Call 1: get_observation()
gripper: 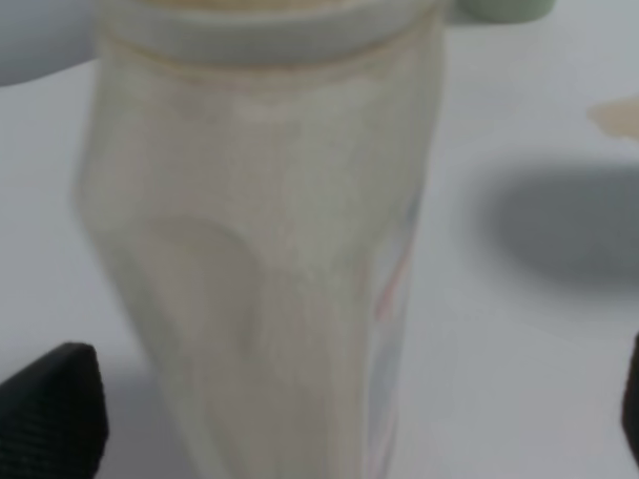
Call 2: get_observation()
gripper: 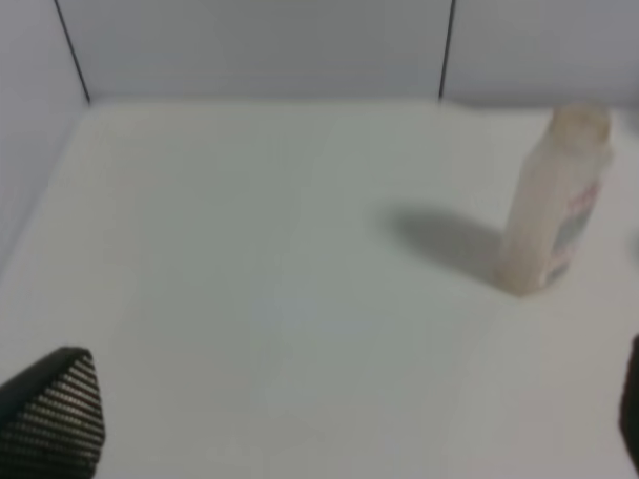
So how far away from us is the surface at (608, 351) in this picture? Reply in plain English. Roughly 18.8 in from the viewpoint.
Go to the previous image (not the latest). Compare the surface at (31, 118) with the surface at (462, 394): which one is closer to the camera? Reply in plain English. It looks like the surface at (462, 394) is nearer.
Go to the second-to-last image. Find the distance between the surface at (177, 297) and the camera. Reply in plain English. 8.3 in or so.
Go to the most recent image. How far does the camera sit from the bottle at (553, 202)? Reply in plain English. About 17.6 in from the camera.
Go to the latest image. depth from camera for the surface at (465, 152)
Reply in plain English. It's 27.1 in away.
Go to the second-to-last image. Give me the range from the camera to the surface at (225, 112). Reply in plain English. Approximately 11.3 in.
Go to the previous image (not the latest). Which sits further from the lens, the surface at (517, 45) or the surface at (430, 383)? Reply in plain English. Looks like the surface at (517, 45).
